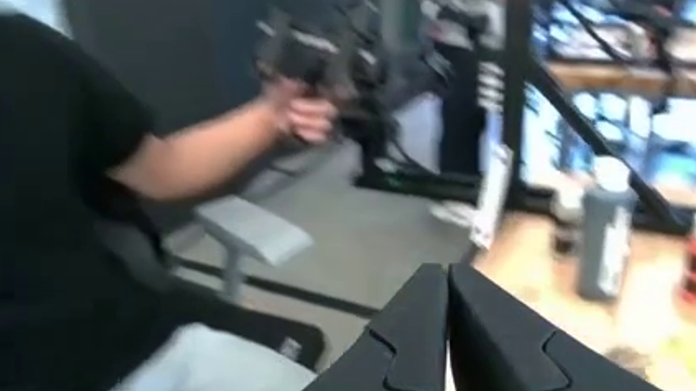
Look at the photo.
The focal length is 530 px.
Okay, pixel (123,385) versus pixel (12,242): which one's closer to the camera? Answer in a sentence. The nearer to the camera, of pixel (123,385) and pixel (12,242), is pixel (12,242).
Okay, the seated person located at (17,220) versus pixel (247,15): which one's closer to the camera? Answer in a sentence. The nearer to the camera, of the seated person located at (17,220) and pixel (247,15), is the seated person located at (17,220).
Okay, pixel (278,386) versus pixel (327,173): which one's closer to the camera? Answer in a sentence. The nearer to the camera, of pixel (278,386) and pixel (327,173), is pixel (278,386).
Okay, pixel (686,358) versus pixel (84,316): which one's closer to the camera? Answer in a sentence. The nearer to the camera, of pixel (686,358) and pixel (84,316), is pixel (686,358).
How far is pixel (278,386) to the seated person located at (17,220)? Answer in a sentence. As the crow flies, pixel (278,386) to the seated person located at (17,220) is 36.6 centimetres.
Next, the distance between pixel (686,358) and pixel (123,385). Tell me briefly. As the crow flies, pixel (686,358) to pixel (123,385) is 67.7 centimetres.
